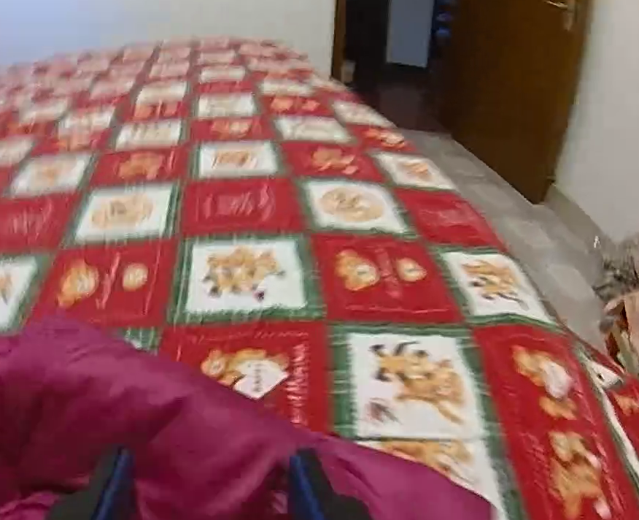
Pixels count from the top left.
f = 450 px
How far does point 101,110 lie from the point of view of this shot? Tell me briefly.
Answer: 22.4 in from the camera.
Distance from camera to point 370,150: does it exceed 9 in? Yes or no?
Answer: yes
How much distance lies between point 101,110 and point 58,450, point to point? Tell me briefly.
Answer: Looks like 23.3 in.
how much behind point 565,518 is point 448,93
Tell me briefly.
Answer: 96.3 in farther.
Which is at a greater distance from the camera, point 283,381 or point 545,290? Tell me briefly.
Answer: Looks like point 545,290.
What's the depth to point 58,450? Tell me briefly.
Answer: 3.9 in from the camera.
